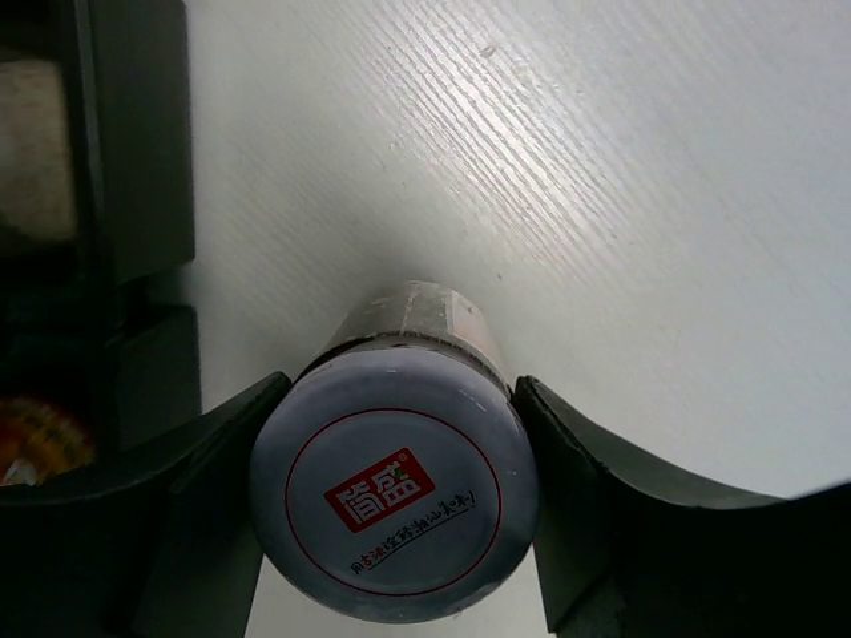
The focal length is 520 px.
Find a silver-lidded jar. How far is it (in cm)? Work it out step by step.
Location: (394, 481)
Edge pixels: (251, 508), (517, 418)
Size in the image = √((517 − 251)² + (508 − 418)²) = 281 px
Actual size ≈ 5.6 cm
Distance from the camera = focal length × actual size / size in the image = 520 × 5.6 / 281 = 10.4 cm
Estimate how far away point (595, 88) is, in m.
0.205
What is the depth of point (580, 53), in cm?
20.2
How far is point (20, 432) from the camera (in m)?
0.176
